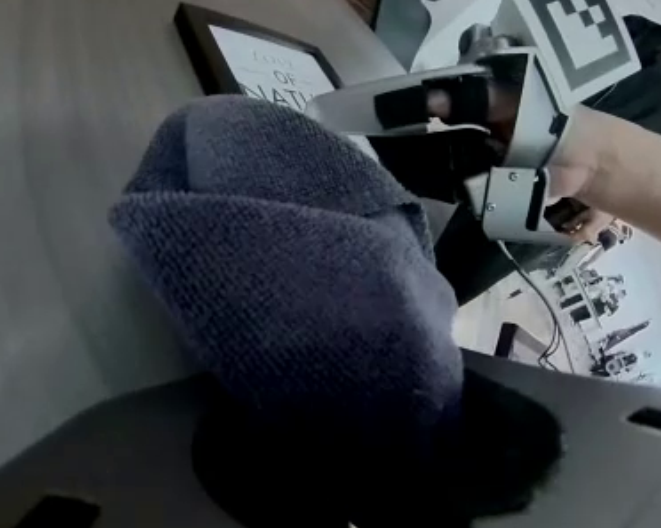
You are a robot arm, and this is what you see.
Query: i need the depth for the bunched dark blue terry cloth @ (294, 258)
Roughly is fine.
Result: About 0.07 metres.
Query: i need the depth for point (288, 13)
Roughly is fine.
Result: About 0.25 metres.
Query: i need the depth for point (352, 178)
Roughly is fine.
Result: About 0.08 metres.
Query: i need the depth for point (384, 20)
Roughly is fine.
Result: About 0.67 metres.
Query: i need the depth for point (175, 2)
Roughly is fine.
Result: About 0.13 metres.
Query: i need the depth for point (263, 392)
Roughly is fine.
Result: About 0.08 metres.
